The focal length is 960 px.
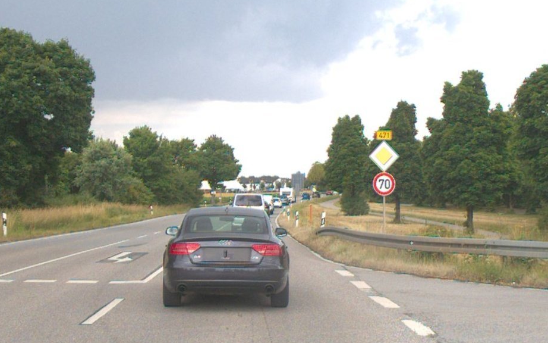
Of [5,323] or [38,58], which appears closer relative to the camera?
[5,323]

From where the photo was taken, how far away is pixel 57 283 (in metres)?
17.5

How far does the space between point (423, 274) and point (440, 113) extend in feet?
153

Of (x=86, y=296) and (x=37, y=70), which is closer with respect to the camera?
(x=86, y=296)

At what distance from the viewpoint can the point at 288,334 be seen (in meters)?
11.0

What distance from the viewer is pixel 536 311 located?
1342 cm

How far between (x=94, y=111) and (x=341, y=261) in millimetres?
33560

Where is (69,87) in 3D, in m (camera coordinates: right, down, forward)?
(-10.87, -4.22, 50.85)

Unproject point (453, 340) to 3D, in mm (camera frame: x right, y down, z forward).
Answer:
(2004, 1797, 10685)

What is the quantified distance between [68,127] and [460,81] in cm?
2735

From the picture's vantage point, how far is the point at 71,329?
1120 centimetres

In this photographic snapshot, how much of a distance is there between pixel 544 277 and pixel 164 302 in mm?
7446

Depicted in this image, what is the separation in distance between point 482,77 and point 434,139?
509 centimetres

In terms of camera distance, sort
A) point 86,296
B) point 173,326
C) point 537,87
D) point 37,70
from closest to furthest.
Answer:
point 173,326 < point 86,296 < point 537,87 < point 37,70

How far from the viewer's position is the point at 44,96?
49.9 metres

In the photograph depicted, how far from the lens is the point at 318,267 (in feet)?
72.5

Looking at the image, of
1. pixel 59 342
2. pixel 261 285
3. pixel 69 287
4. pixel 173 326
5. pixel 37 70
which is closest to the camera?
pixel 59 342

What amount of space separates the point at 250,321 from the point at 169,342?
2.06m

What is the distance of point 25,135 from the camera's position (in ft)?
166

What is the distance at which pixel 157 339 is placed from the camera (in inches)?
413

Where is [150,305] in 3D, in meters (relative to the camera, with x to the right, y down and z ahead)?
(-1.79, 1.84, 13.81)

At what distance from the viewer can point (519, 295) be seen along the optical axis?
15.9 m

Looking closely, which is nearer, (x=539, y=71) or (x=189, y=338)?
(x=189, y=338)
